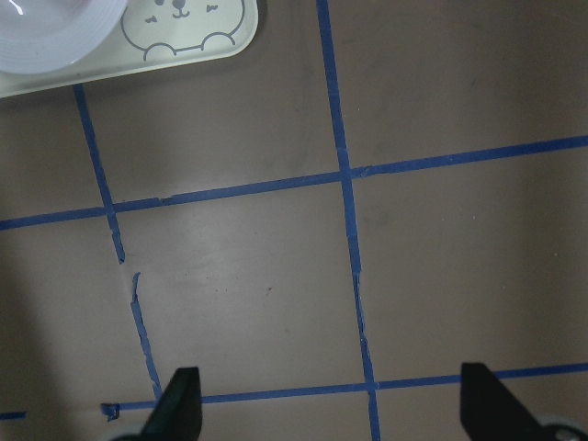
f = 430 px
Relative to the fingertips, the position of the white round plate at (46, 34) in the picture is higher.
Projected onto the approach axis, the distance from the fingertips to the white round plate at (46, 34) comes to 10 inches.
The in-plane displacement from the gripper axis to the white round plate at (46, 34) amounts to 10 inches to the left and 8 inches up.
